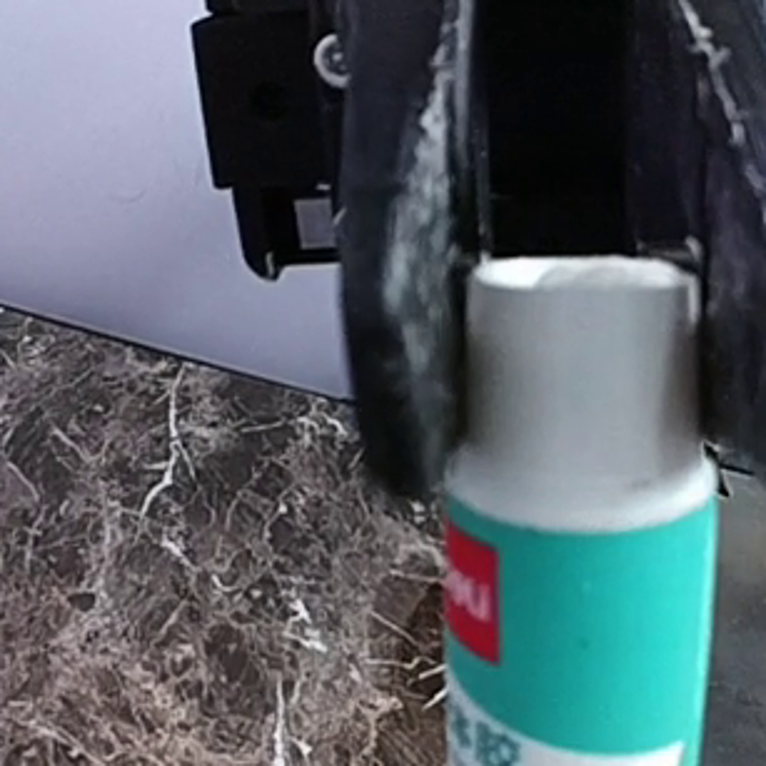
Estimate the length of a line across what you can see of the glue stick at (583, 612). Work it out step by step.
Real size ≈ 2.0 cm
Opposite edges: (445, 612), (712, 612)
Apparent size = 712 − 445 = 267 px
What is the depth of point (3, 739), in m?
0.35
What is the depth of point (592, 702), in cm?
5.8
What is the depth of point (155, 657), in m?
0.43
